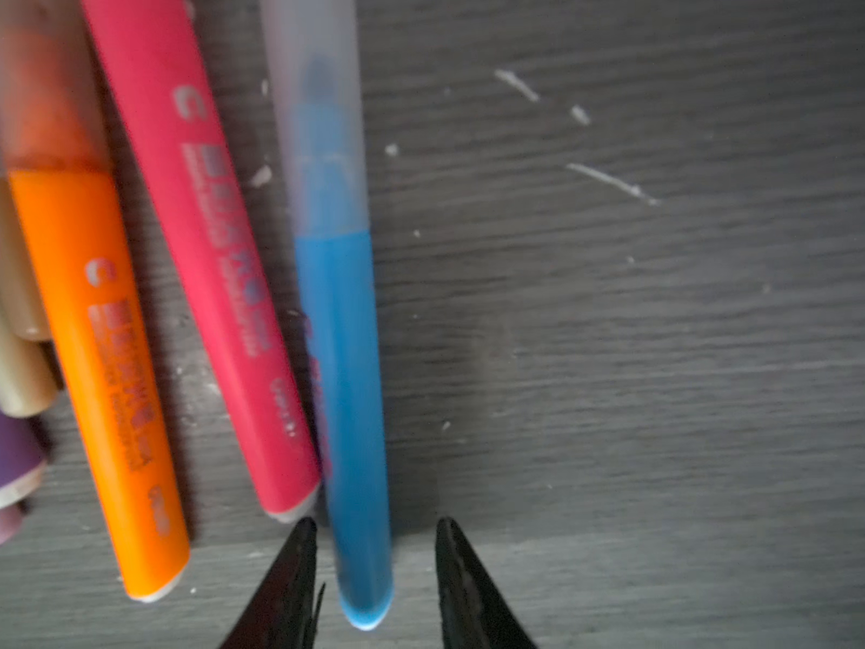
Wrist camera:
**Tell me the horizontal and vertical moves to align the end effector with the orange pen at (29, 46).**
Approximately 5.8 centimeters left and 10.0 centimeters up.

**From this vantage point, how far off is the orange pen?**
Depth: 5.8 centimeters.

